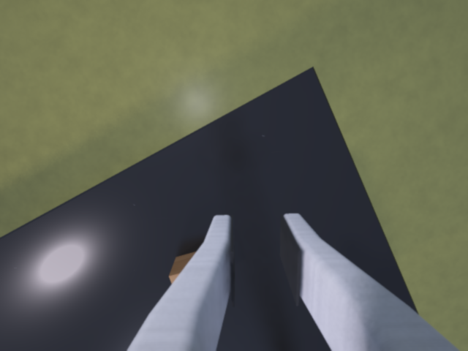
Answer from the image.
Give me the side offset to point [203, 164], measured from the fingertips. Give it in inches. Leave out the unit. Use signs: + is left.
1.8
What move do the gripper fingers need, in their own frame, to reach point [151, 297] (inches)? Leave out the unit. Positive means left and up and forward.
(4.4, -6.0, 5.5)
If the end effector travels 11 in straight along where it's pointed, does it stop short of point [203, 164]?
No
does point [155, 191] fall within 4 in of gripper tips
No
